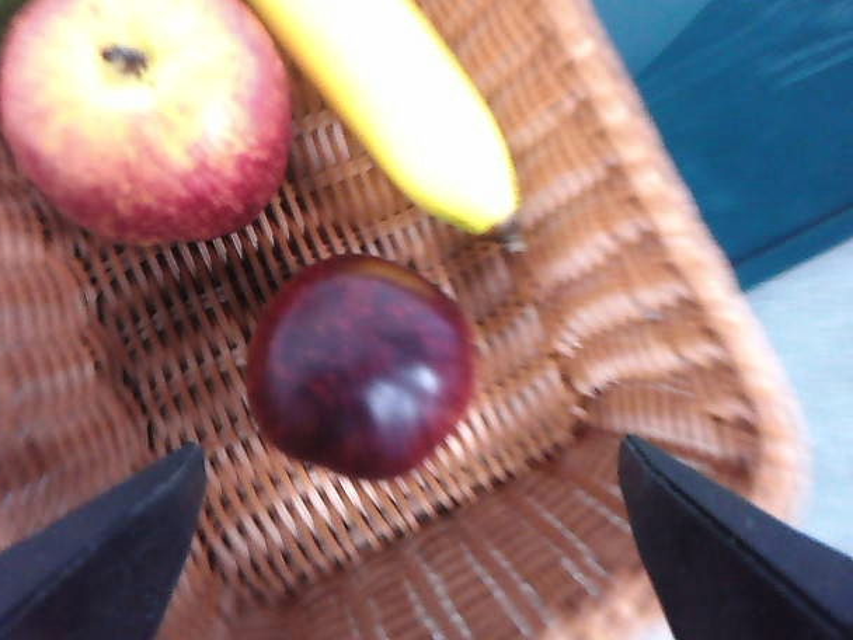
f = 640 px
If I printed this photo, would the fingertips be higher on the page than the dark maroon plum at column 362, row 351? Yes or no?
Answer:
No.
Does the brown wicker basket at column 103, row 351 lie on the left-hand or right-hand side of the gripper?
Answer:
Left.
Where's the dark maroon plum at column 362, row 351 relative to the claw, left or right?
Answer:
Left.
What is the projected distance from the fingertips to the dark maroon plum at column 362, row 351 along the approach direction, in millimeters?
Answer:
Approx. 34 millimeters.
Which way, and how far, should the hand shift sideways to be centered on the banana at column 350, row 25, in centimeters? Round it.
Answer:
2 centimeters left.
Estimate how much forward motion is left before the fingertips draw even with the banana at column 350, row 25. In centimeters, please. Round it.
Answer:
Approx. 9 centimeters.
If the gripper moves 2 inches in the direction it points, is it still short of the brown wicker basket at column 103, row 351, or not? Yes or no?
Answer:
Yes.
